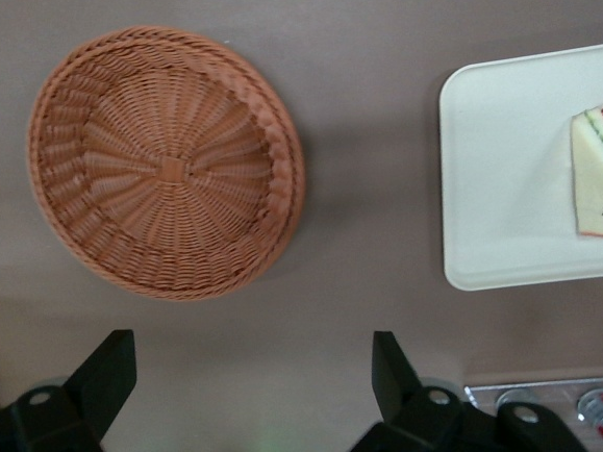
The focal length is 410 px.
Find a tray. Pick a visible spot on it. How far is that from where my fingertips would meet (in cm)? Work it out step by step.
Where the fingertips would meet: at (257, 336), depth ≈ 16.3 cm
Tray: at (493, 159), depth ≈ 44.9 cm
Ahead = object depth − fingertip depth = 44.9 − 16.3 = 28.6 cm
Right of the fingertips ≈ 24.2 cm
Down from the fingertips ≈ -10.6 cm
Distance = √(ahead² + right² + down²) = √(28.6² + 24.2² + (-10.6)²) = 38.9 cm
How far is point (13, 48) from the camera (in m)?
0.437
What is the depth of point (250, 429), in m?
0.604
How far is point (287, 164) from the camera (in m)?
0.408
